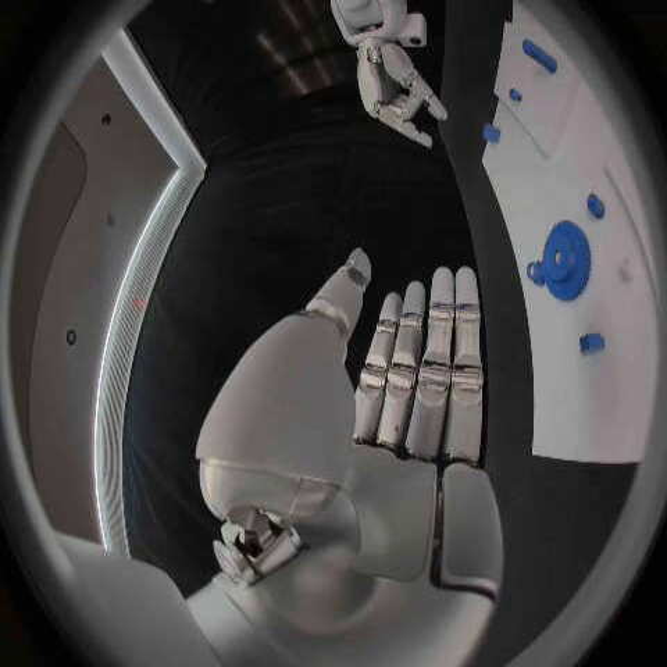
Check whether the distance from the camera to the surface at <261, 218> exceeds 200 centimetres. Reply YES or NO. NO
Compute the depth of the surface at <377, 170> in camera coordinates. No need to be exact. About 80 centimetres
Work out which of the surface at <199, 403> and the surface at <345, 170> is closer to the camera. The surface at <199, 403>
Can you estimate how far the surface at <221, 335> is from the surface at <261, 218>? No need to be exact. About 48 centimetres
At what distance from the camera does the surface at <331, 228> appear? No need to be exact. About 74 centimetres
